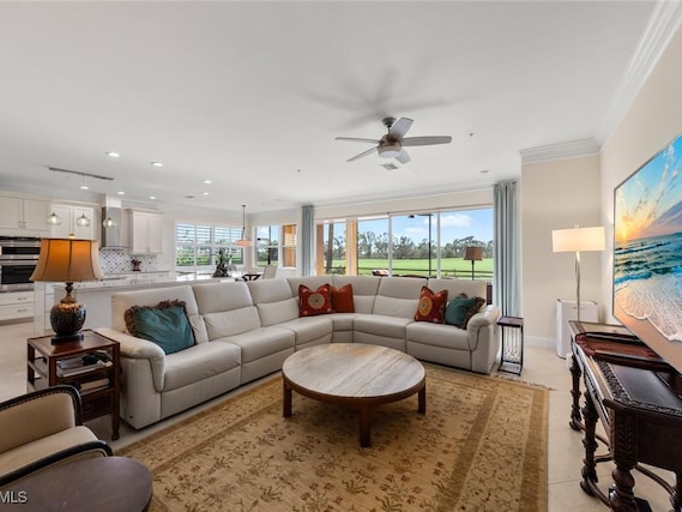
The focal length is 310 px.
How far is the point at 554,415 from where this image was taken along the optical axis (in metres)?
2.50

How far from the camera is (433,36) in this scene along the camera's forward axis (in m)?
1.94

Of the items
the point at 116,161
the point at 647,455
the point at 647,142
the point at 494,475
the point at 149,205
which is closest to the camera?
the point at 647,455

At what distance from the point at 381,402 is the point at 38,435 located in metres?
1.81

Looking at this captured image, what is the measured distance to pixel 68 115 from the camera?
2.88 m

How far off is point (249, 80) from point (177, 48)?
0.54 metres

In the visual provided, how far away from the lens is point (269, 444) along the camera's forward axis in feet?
6.74

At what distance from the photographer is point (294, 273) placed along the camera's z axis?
9.09 meters

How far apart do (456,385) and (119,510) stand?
2.85m

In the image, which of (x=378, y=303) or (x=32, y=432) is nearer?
(x=32, y=432)

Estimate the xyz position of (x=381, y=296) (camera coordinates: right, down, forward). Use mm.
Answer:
(600, 611, 4616)

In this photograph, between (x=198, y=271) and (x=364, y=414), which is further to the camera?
(x=198, y=271)

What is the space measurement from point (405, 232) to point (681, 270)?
5.59 meters

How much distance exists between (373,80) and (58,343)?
3.01 m

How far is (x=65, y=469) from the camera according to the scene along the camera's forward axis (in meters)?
1.03

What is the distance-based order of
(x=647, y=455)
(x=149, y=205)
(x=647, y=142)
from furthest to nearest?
(x=149, y=205) > (x=647, y=142) > (x=647, y=455)

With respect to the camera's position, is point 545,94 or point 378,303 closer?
point 545,94

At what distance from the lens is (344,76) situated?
2.33m

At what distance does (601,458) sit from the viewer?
1.77 meters

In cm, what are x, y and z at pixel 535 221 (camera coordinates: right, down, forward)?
(256, -46, 416)

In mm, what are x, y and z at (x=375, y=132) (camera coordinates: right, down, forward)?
(378, -1371, 3414)

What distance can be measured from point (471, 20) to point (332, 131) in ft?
5.78

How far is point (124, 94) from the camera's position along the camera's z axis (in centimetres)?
252
